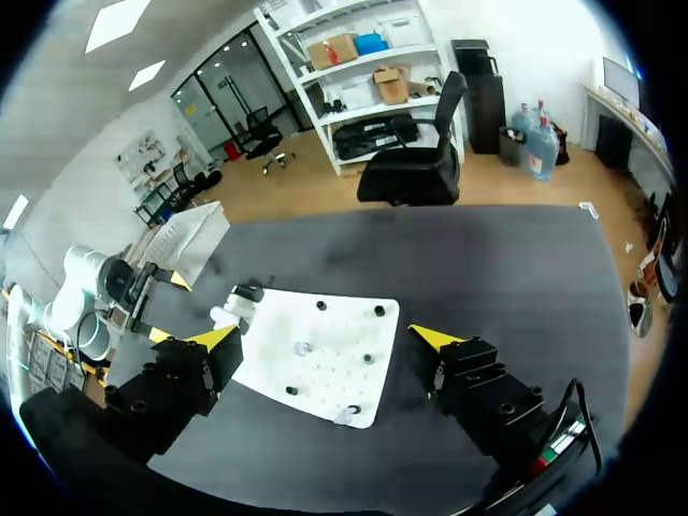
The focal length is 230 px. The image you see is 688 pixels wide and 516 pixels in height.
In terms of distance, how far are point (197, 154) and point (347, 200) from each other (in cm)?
398.6

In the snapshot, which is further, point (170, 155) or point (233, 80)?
point (170, 155)

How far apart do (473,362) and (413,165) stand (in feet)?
2.844

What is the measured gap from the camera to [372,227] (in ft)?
1.245

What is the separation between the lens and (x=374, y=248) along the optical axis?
34.7 cm

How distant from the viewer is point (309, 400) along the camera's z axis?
22.3 cm

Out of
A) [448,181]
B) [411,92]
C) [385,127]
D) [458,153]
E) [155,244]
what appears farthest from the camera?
[385,127]

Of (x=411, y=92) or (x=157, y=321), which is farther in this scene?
(x=411, y=92)

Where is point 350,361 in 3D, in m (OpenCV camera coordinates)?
(0.022, 0.127, 0.239)

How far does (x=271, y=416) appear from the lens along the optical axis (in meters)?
0.225

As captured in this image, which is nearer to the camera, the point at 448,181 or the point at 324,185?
the point at 448,181

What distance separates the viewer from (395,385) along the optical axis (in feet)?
0.680

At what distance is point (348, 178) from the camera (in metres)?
2.023

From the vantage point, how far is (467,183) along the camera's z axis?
142.8 cm

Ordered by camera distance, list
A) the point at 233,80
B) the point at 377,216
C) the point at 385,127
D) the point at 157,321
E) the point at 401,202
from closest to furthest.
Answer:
the point at 377,216
the point at 157,321
the point at 401,202
the point at 385,127
the point at 233,80

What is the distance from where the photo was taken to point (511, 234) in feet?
0.845

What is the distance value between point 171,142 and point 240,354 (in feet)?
16.347

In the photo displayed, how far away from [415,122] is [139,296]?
1395mm

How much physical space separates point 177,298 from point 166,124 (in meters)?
4.709

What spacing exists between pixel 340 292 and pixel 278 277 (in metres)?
0.124

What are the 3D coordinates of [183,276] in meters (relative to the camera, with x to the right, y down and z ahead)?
(-0.355, 0.062, 0.461)

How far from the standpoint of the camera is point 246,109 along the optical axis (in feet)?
11.211

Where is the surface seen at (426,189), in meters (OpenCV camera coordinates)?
(0.406, -0.263, 0.895)
